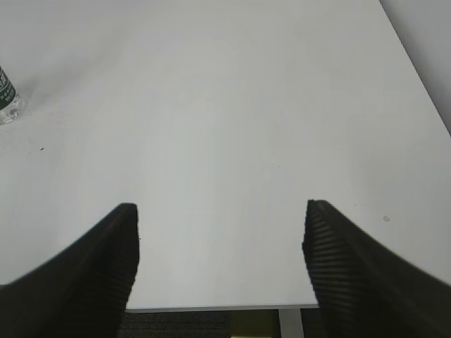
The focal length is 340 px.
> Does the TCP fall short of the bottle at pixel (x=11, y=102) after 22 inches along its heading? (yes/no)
no
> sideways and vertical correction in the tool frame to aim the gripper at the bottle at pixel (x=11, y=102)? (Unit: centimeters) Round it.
25 centimeters to the left; 4 centimeters down
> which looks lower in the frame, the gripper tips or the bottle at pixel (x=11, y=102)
the gripper tips
